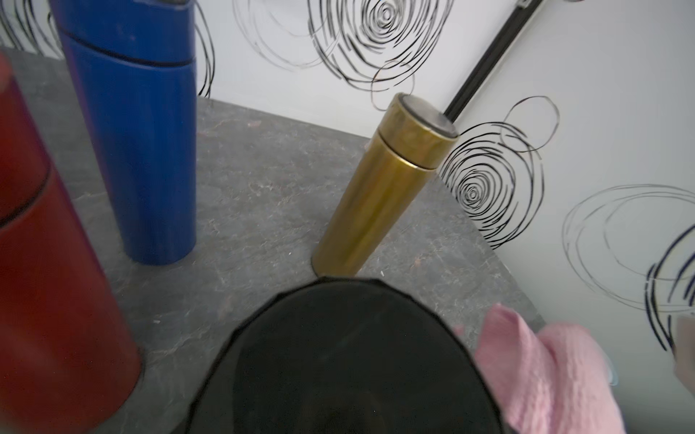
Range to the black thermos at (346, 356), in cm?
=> 5.5 cm.
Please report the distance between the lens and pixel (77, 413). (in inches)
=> The depth is 5.6 in.
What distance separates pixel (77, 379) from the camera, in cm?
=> Somewhere near 12.3 cm.
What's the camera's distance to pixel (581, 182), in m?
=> It's 0.476 m away.
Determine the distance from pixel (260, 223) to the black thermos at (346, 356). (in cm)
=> Approximately 30.8 cm.
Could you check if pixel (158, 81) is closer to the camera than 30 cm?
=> yes
